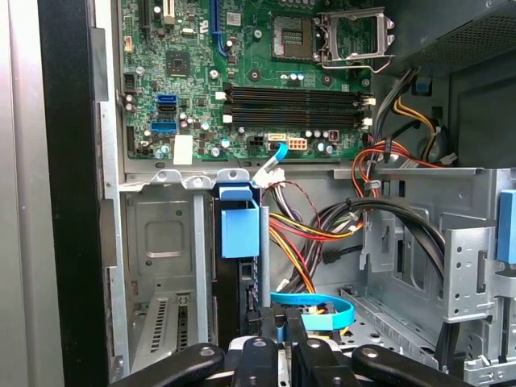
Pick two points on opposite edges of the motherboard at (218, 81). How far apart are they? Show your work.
Physical size ≈ 24.0 cm
Opposite edges: (122, 81), (369, 81)
Size in pixels = 369 - 122 = 247 px
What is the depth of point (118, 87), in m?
0.271
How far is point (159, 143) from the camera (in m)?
0.290
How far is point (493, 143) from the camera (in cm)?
31.4
